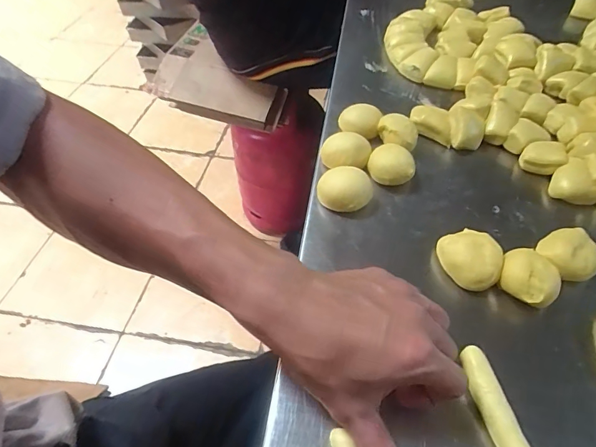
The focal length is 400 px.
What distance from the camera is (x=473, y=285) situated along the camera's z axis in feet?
0.970

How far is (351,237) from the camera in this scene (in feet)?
1.117

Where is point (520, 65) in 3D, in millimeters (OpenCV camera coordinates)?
(279, -198, 481)

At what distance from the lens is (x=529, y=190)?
37.4 cm

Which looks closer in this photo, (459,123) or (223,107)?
(459,123)

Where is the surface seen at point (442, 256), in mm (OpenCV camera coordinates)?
(116, 26, 311)

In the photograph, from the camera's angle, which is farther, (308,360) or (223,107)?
(223,107)

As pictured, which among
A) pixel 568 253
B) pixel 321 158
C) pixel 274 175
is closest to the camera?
pixel 568 253

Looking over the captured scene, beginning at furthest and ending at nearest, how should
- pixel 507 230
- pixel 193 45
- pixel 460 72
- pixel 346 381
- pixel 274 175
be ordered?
1. pixel 274 175
2. pixel 193 45
3. pixel 460 72
4. pixel 507 230
5. pixel 346 381

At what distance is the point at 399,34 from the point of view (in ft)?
1.750

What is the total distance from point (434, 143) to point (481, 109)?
0.064m

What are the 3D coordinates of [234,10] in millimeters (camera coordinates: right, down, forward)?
(-135, -458, 869)

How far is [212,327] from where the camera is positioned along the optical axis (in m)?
1.210

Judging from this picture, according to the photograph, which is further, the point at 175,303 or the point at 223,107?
the point at 175,303

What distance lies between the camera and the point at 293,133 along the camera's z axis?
3.850ft

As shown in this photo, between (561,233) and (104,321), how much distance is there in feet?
4.073

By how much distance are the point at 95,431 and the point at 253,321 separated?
12.36 inches

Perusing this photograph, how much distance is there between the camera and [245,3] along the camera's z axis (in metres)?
0.851

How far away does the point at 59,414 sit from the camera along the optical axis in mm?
392

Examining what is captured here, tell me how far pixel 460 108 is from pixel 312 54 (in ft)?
1.779

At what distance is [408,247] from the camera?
336 mm

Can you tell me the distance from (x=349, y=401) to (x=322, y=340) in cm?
3.7

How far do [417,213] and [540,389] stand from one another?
16.5 centimetres
